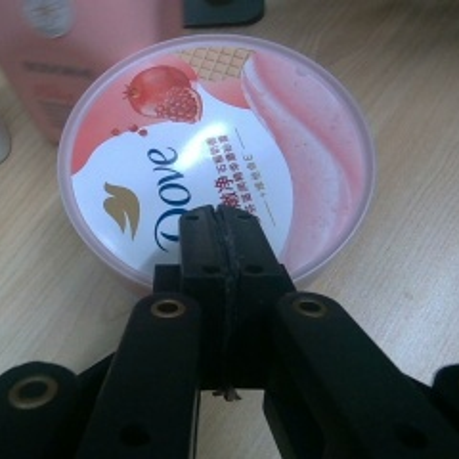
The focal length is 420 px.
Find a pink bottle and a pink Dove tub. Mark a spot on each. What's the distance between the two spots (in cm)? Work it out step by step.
Pink bottle: pixel (58, 41), depth ≈ 15.1 cm
Pink Dove tub: pixel (217, 121), depth ≈ 13.2 cm
Difference across the image ≈ 6.6 cm
Depth difference = 15.1 − 13.2 = 1.9 cm
Distance = √(difference across the image² + depth difference²) = √(6.6² + 1.9²) = 6.9 cm
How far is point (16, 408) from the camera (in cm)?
5.4
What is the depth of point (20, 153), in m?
0.219
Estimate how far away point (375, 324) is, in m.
0.171
